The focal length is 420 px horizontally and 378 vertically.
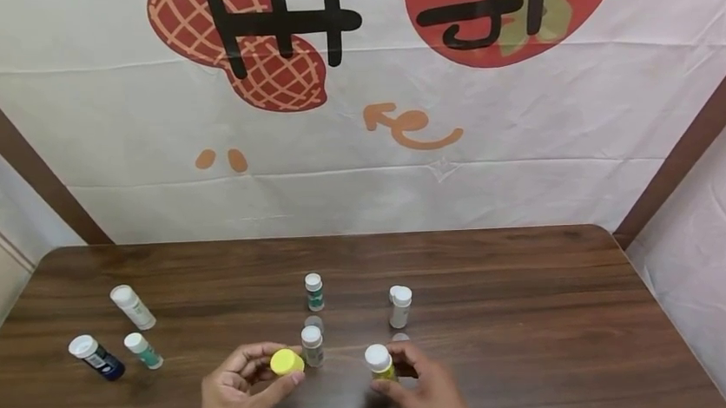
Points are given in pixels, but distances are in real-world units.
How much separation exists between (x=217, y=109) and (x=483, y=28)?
0.34 m

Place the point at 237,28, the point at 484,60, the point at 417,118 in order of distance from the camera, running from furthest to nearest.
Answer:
1. the point at 417,118
2. the point at 484,60
3. the point at 237,28

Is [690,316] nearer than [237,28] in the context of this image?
No

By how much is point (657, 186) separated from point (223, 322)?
0.74m

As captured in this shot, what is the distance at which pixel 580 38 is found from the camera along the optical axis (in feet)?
1.70

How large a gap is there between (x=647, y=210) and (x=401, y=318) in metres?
0.51

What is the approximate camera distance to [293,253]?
726 mm

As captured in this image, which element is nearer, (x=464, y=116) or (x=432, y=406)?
(x=432, y=406)

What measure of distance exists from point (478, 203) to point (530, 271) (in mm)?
153

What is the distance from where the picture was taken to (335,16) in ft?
1.51

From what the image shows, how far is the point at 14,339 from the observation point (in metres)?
0.61

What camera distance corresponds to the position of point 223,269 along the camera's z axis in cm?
69.1

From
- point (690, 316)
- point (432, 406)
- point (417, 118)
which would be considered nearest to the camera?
point (432, 406)

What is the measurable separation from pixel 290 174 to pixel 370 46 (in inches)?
9.41

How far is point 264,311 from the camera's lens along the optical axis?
634 millimetres

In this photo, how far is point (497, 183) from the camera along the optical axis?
690mm

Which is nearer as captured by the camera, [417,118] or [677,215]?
[417,118]

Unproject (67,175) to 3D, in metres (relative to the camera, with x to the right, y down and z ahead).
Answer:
(-0.404, -0.043, 0.574)

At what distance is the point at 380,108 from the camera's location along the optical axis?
0.56 metres

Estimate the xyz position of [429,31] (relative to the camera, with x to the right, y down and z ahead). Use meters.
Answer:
(0.078, -0.223, 0.489)

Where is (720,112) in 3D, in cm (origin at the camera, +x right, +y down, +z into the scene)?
(50.1, -14.3, 58.5)

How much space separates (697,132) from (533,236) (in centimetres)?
29.9

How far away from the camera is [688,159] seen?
65.3 centimetres
